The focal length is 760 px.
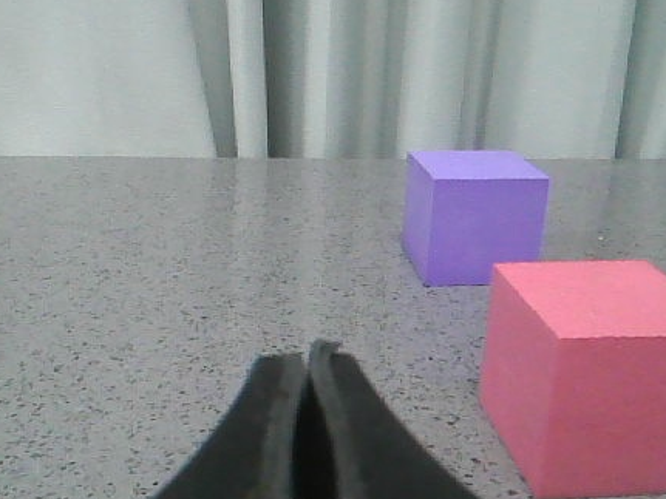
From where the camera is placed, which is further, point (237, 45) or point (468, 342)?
point (237, 45)

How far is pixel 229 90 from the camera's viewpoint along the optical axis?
64.8 cm

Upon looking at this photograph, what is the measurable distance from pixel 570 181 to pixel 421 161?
23.5 centimetres

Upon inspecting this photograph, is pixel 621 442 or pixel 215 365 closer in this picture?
pixel 621 442

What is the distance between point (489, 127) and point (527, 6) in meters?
0.11

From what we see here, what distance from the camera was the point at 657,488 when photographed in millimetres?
256

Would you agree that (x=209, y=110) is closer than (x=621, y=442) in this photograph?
No

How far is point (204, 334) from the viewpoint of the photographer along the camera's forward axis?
34.8cm

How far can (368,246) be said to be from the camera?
1.507 feet

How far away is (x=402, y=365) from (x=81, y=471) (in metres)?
0.14

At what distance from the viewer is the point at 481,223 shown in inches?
15.61

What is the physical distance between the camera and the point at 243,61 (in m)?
0.62

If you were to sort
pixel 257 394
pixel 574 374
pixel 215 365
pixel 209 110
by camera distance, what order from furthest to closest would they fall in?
pixel 209 110 > pixel 215 365 > pixel 574 374 > pixel 257 394

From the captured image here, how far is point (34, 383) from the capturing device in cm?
30.3

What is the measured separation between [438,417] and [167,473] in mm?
103

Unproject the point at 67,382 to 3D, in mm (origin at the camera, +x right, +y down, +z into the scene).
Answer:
(-108, 54, 305)

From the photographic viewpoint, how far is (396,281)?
411mm

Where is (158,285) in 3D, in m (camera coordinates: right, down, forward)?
(-0.092, 0.019, 0.396)

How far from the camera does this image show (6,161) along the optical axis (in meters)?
0.61

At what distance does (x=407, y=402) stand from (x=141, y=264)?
19.0 centimetres

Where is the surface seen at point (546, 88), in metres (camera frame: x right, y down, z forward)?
(0.184, -0.139, 0.662)

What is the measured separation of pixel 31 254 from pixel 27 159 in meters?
0.22

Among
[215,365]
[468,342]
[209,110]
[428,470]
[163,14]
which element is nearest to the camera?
[428,470]
